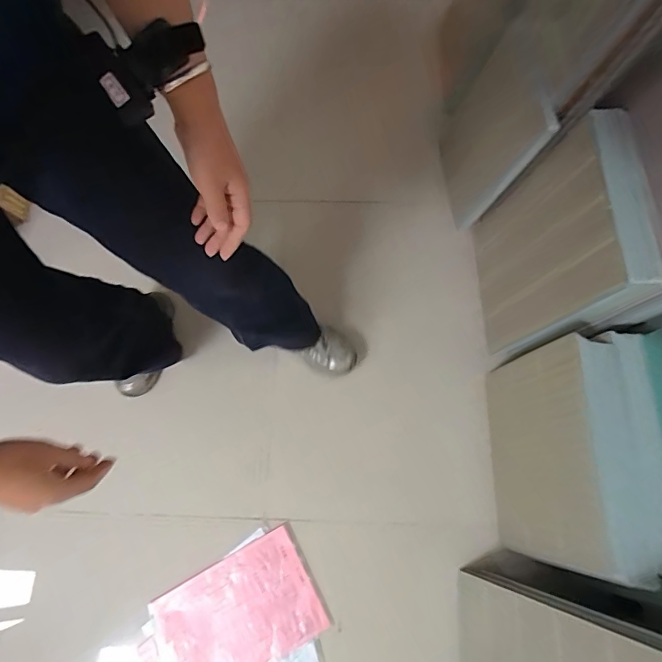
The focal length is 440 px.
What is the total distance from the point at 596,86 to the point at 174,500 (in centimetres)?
115.0

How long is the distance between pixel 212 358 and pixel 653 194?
0.924m

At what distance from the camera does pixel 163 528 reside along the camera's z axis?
3.132 feet

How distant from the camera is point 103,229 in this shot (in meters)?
0.542

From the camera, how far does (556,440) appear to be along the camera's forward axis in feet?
2.552

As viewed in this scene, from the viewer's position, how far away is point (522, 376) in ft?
2.943

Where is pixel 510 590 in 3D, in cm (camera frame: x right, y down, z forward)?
(29.4, 42.5, 72.5)

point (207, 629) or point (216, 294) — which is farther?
point (207, 629)

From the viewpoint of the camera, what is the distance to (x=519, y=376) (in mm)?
906

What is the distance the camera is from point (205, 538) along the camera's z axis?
3.101 ft

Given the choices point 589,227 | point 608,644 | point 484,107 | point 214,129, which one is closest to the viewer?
point 214,129

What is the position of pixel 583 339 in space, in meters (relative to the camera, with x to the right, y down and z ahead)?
(0.417, 0.014, 0.733)

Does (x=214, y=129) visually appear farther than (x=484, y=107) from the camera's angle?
No

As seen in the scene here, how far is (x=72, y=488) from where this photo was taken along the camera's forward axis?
43.4 centimetres

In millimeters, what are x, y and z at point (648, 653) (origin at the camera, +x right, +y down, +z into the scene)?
(357, 363, 498)

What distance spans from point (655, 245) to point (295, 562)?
2.835ft

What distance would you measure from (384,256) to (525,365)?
26.58 inches

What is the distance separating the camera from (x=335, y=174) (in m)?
2.100

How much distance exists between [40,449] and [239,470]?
617mm

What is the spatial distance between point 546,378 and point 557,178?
38.7cm

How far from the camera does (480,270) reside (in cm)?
111.7

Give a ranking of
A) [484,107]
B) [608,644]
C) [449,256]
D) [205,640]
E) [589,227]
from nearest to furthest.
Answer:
[608,644] → [589,227] → [205,640] → [484,107] → [449,256]

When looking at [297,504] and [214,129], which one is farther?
[297,504]
